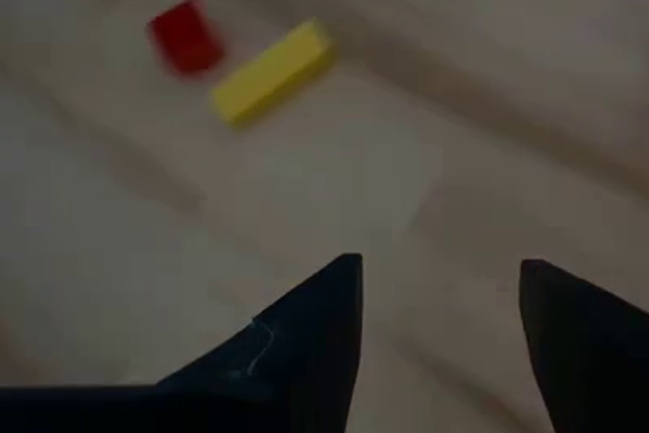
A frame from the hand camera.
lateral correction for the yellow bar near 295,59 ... Left
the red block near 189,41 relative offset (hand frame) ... 13 cm left, 2 cm up and 22 cm forward
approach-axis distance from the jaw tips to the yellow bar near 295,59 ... 22 cm
